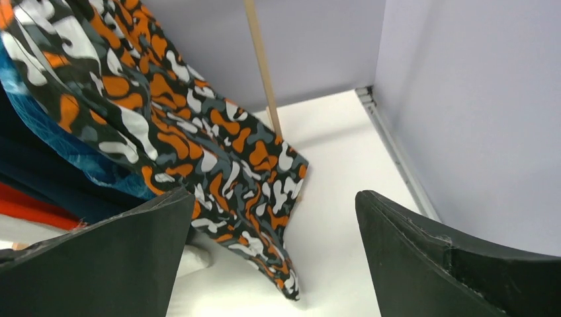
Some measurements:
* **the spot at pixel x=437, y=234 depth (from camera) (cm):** 8
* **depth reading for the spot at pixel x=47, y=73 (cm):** 19
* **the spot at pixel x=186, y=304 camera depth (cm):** 49
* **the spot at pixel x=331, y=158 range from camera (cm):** 63
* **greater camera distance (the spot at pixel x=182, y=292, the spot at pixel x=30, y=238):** spot at pixel x=182, y=292
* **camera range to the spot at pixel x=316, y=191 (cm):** 59
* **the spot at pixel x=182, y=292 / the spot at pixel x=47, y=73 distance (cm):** 43
